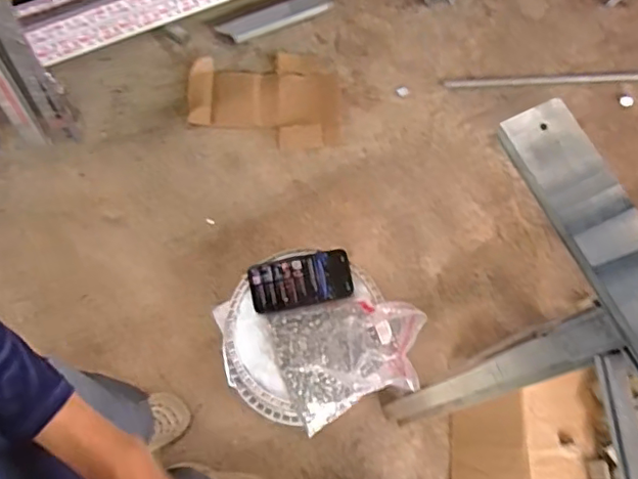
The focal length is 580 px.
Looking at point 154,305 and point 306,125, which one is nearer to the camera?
point 154,305

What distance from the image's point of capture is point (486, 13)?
1.80 m

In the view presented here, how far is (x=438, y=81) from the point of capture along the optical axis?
1.74 metres

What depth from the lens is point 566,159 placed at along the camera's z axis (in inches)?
30.90

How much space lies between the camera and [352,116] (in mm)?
1683

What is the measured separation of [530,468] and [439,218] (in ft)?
2.19

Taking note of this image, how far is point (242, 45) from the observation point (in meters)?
1.75

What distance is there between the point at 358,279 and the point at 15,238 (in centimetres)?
104.4

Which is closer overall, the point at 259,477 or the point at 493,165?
the point at 259,477

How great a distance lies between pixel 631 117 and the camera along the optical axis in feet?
5.64

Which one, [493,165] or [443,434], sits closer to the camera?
[443,434]

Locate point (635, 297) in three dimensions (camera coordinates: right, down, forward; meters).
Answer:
(0.398, 0.073, 0.732)

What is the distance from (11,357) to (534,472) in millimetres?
1227

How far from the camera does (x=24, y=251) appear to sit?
151.0cm

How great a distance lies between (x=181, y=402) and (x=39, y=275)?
494 millimetres

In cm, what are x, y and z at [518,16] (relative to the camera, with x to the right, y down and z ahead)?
(62.6, -69.6, 182.0)

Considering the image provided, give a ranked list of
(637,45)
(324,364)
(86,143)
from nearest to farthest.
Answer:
(324,364), (86,143), (637,45)

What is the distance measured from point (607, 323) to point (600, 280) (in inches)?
2.59

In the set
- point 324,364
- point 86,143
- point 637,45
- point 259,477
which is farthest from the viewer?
point 637,45

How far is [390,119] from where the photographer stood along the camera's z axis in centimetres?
169.5

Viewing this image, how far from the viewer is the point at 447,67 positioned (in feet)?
5.75

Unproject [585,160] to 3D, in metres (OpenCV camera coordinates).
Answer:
(0.359, -0.107, 0.783)

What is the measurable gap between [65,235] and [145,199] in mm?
222
